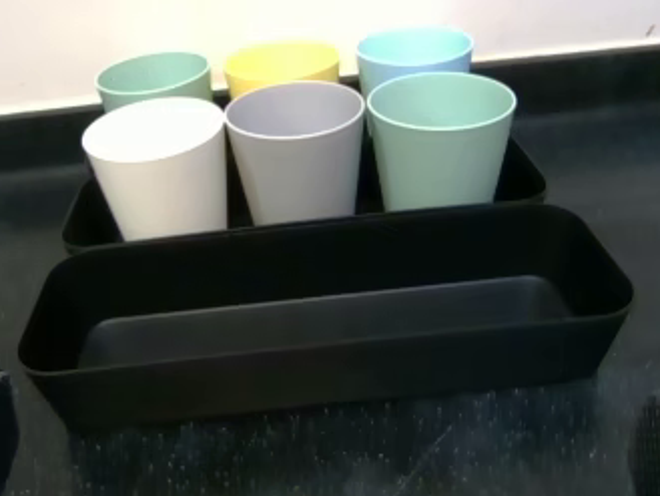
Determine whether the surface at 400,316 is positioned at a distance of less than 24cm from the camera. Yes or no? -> No
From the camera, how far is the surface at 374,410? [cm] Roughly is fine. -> 30cm
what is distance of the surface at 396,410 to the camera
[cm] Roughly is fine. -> 30cm
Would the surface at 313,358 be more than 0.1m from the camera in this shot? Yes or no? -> Yes
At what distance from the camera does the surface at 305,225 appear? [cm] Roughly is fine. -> 34cm
